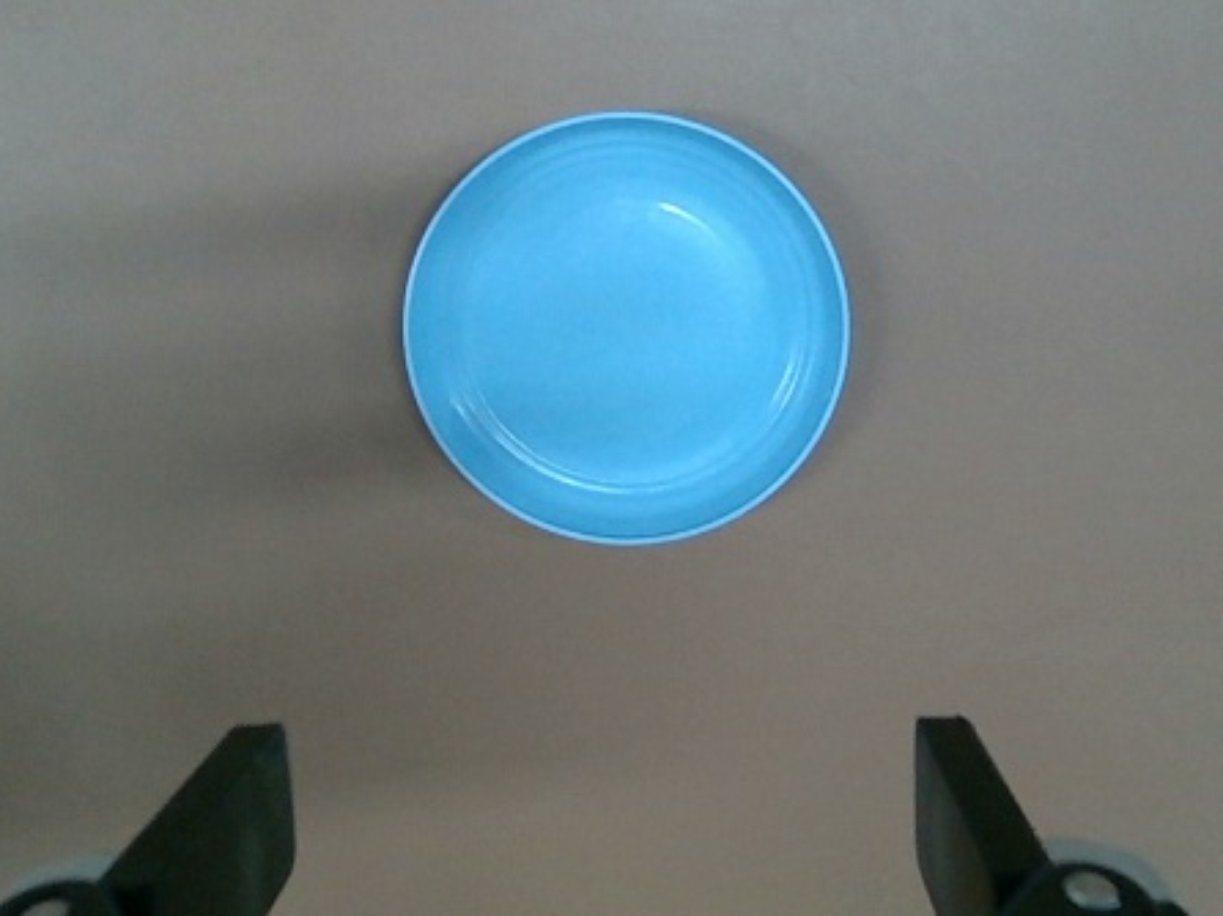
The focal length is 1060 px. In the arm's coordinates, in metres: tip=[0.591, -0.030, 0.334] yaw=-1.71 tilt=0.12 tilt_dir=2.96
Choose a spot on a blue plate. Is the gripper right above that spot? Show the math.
Blue plate: at (629, 322)
Where the gripper would land: (646, 308)
Offset right in the picture ~ -0.008 m
Offset up in the picture ~ -0.006 m
Picture right, in the arm's axes = (cos(yaw), sin(yaw)) = (cos(-1.71), sin(-1.71)) = (-0.139, -0.990)
Picture up, in the arm's axes = (-sin(yaw), cos(yaw)) = (0.990, -0.139)
Move = offset right * picture right + offset up * picture up = -0.008 * (-0.139, -0.990) + (-0.006) * (0.990, -0.139) = (-0.005, 0.009) m
Goal = tip + move = (0.591, -0.030) + (-0.005, 0.009) = (0.586, -0.021) m
Length of the move = sqrt((-0.005)**2 + 0.009**2) = 0.010 m
Lined up (within 0.02 m)? 0.010 < 0.02, so yes
